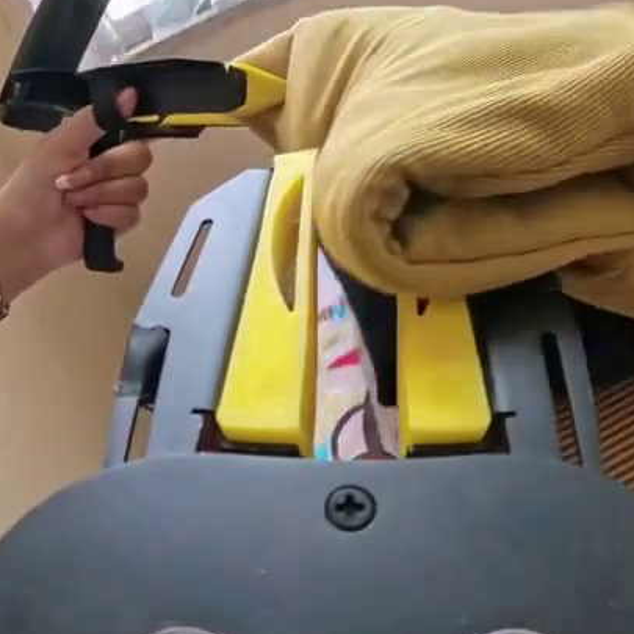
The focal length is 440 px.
What's the depth to pixel (212, 290) (meters)? A rough figure will do. Format: JSON
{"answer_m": 0.09}
Pixel (187, 381) closer than pixel (199, 152)? Format: JSON
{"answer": true}
Work out how far pixel (187, 381) is from pixel (199, 152). In meters, please. A rough figure will do. Format: JSON
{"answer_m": 0.93}
Report the depth value at pixel (443, 382). In meters, please. A rough figure will do. Format: JSON
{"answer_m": 0.07}
So how far away from us is pixel (194, 414) in this picture (meters)? A rough figure will do. Format: JSON
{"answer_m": 0.07}
What depth would a depth sensor at the camera report for pixel (240, 240) (meters)? A rough figure will do. Format: JSON
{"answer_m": 0.09}
Compute the norm of the vector from pixel (240, 240) to pixel (194, 414). In meters, please. A rough figure will do. Format: JSON
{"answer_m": 0.04}
